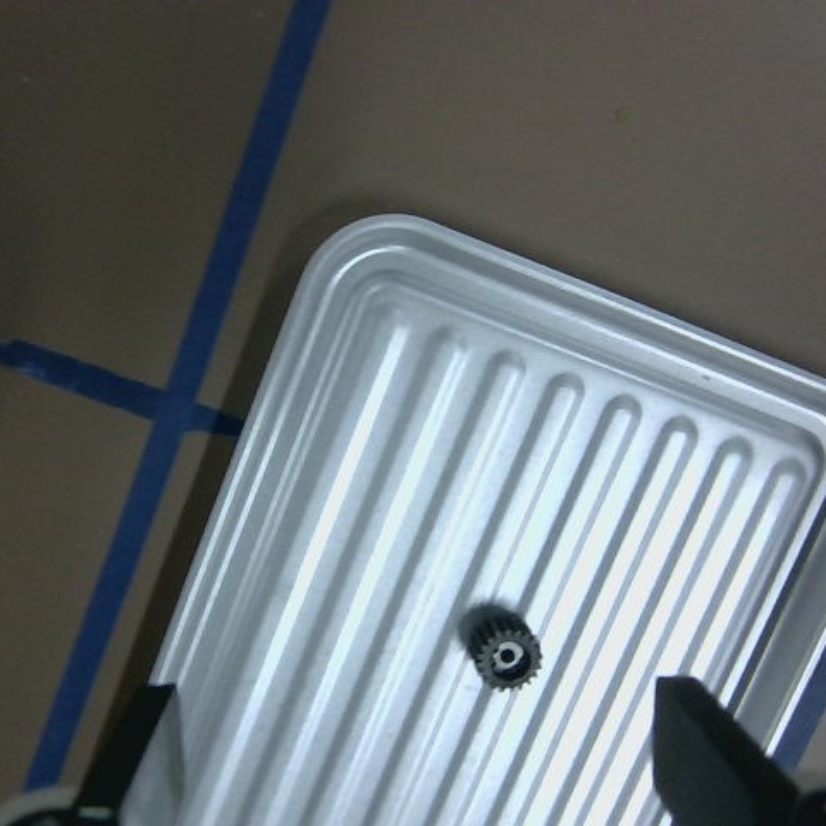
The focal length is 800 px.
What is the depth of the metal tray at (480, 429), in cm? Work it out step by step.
Physical span ≈ 20.2 cm
Edges: (222, 490), (791, 711)
Span in the image = √((791 - 222)² + (711 - 490)²) = 610 px
Distance = focal length × physical span / span in the image = 800 × 20.2 / 610 = 26.5 cm
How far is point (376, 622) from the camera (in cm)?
25.8
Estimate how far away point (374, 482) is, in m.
0.251
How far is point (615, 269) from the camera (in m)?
0.247
